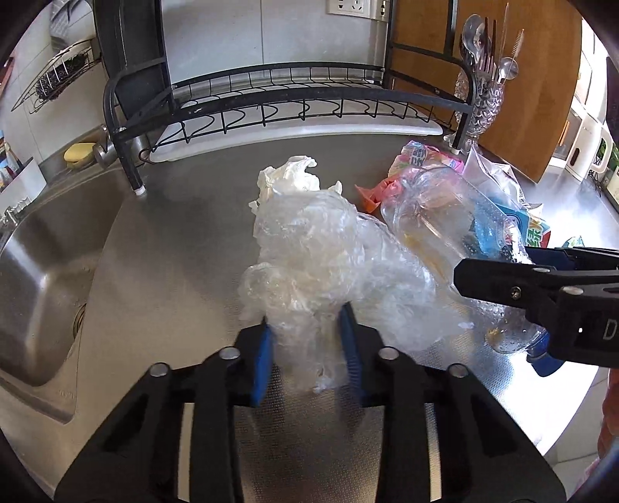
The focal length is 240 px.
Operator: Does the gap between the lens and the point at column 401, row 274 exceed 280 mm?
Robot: no
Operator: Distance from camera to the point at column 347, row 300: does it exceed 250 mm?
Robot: no
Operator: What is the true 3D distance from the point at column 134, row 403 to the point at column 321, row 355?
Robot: 80 mm
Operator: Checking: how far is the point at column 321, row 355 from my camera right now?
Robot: 101 mm
